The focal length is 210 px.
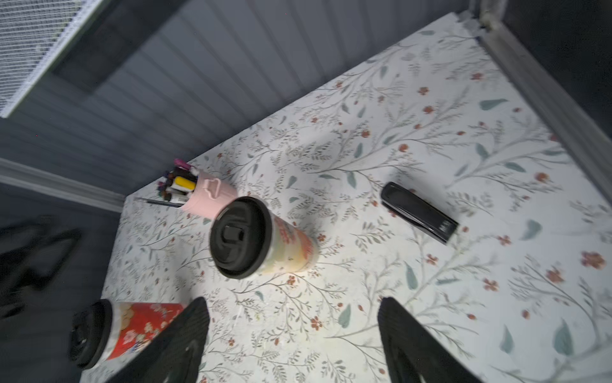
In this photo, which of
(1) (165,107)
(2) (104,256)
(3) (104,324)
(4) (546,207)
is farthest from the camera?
(2) (104,256)

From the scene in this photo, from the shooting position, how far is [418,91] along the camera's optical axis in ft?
1.316

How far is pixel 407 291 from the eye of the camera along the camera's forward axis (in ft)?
0.992

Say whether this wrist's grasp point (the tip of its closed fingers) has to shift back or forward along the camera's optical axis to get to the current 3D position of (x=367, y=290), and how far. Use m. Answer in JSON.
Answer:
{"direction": "forward", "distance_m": 0.232}

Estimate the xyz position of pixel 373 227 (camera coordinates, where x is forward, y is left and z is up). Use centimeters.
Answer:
(35.4, -12.7, -6.1)

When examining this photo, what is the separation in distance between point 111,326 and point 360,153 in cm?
49.4

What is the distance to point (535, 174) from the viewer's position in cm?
27.8

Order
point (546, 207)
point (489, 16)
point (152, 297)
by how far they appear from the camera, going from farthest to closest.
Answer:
1. point (152, 297)
2. point (489, 16)
3. point (546, 207)

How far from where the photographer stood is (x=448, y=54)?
39.8cm

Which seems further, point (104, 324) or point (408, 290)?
point (104, 324)

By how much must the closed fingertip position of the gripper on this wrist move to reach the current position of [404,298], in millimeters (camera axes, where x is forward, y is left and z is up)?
(206, -151, -94)

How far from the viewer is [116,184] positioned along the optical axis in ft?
2.456

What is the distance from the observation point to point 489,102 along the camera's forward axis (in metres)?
0.334

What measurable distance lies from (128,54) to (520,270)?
0.686 m

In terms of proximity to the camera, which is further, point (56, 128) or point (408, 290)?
point (56, 128)

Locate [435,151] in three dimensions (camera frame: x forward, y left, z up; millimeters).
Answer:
(350, -228, 55)

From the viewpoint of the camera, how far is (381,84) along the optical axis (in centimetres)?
44.7

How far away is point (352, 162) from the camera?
416 millimetres

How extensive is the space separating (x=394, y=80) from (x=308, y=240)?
344 mm

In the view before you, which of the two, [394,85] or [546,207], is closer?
[546,207]

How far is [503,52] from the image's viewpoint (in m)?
0.363

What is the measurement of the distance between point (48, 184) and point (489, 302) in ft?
3.525

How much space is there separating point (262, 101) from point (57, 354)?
874mm

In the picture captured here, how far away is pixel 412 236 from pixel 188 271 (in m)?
0.507

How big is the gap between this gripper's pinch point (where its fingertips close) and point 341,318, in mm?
282

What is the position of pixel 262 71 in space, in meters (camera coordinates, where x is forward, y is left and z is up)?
(0.465, 0.073, 0.234)

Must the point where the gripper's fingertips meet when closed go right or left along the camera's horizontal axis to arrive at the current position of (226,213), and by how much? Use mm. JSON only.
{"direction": "left", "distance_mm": 85}
